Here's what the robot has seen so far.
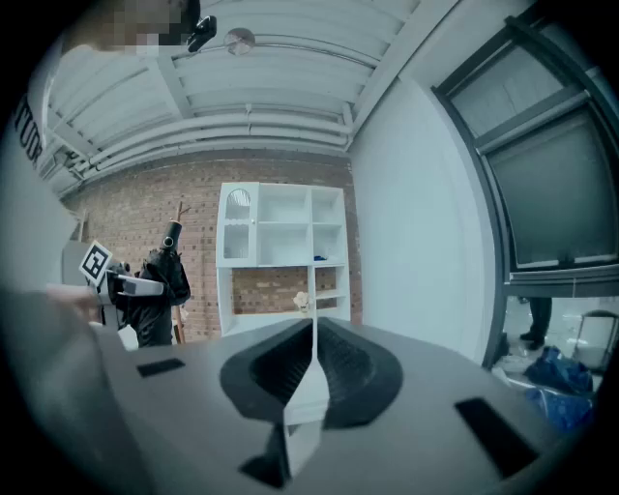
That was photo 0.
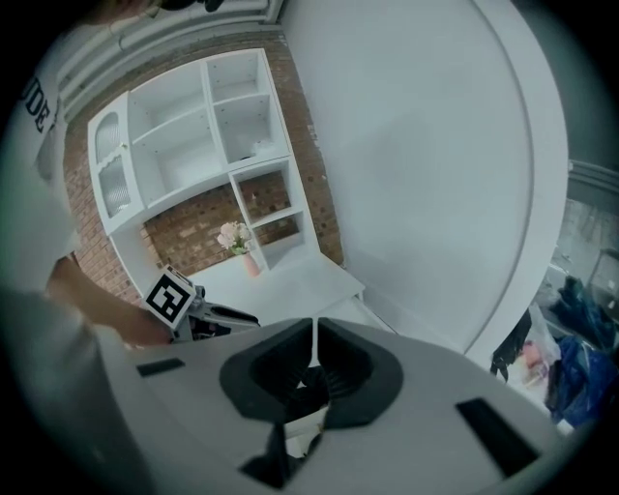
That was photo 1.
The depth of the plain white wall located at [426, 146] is 36.8 centimetres.
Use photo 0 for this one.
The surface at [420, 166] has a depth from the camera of 78.4 centimetres.
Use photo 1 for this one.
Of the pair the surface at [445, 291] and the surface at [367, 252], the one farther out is the surface at [367, 252].
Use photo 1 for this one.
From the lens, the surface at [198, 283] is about 73.7 centimetres away.
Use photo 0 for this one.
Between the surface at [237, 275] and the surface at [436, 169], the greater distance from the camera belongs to the surface at [237, 275].
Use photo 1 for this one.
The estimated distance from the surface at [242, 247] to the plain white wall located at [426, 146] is 85.0 centimetres.
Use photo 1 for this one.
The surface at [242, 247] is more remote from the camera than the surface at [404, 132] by 24.6 centimetres.
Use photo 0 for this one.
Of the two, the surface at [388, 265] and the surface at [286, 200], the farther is the surface at [286, 200].
